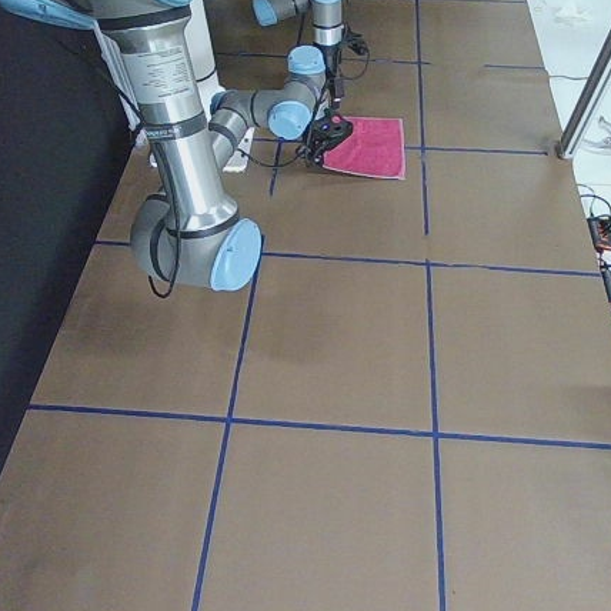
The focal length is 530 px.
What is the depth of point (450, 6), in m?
1.890
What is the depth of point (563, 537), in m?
0.906
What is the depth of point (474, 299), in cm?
117.9
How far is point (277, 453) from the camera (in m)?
0.984
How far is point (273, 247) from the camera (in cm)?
126.2
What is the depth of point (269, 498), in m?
0.938
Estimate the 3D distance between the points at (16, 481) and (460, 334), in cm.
89.9
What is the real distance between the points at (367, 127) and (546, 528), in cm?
107.7
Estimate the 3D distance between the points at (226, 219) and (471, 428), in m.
0.613
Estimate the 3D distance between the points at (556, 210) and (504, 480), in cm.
70.1
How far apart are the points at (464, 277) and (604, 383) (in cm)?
35.7
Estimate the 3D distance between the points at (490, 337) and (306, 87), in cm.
64.8
